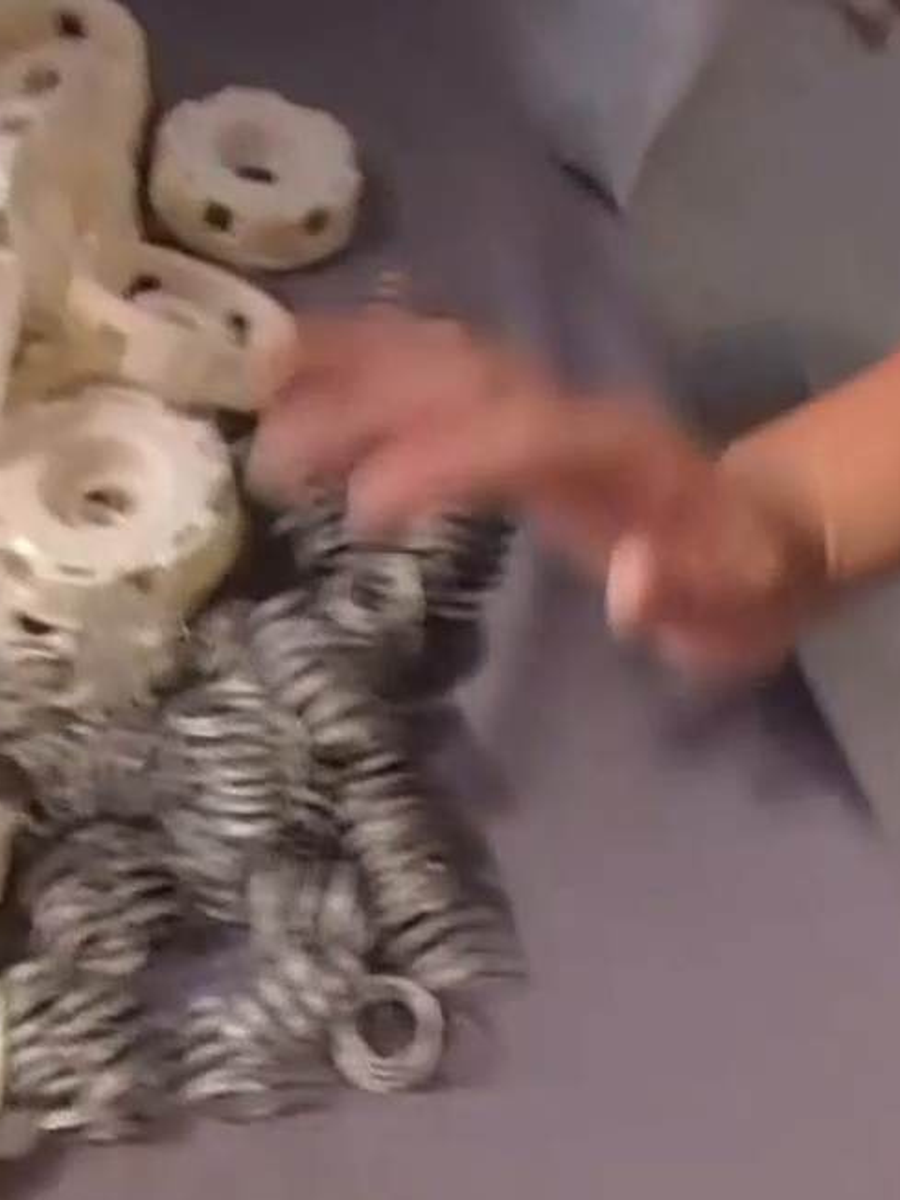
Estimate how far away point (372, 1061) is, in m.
0.305
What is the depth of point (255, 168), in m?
0.454
